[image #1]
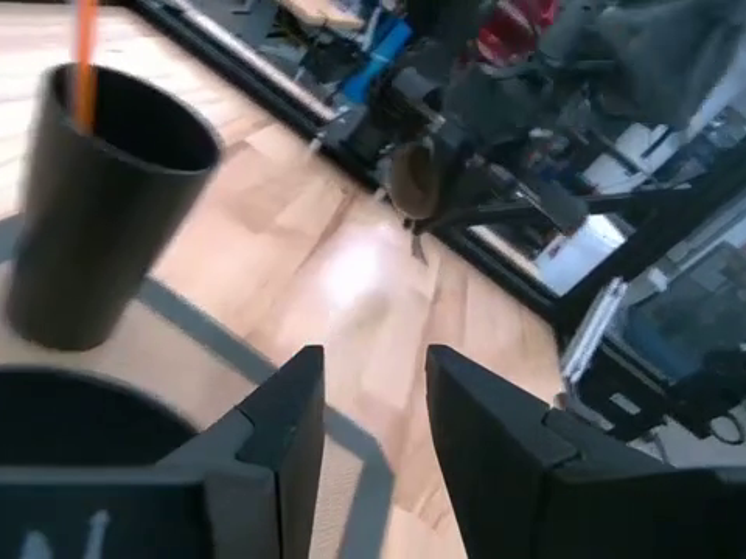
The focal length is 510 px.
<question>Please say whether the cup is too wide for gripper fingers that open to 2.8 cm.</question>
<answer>yes</answer>
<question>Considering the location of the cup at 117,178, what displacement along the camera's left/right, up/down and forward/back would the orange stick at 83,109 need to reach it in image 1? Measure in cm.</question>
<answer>2.7 to the right; 3.7 down; 2.7 back</answer>
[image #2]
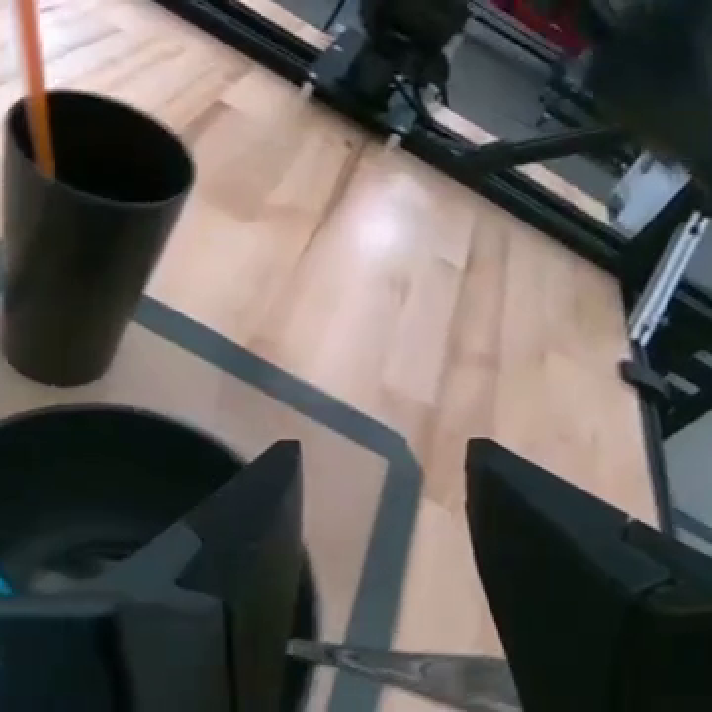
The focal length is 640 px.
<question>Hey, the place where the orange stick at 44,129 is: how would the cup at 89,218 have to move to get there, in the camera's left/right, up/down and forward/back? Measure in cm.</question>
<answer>2.7 to the left; 4.2 up; 2.0 forward</answer>
